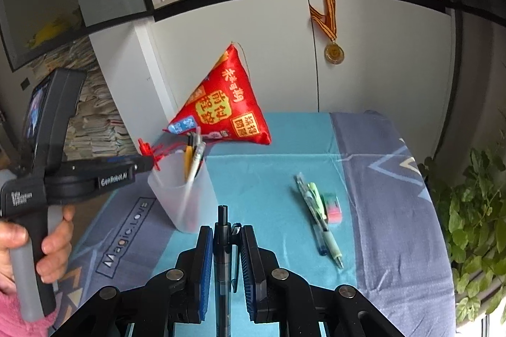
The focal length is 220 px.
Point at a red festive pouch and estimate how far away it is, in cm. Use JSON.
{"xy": [222, 105], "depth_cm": 39.3}
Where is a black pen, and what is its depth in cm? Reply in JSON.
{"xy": [222, 247], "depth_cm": 11.6}
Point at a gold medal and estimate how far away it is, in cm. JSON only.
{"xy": [334, 52], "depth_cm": 51.7}
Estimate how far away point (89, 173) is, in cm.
13.2
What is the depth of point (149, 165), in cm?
24.2
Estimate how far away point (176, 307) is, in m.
0.068
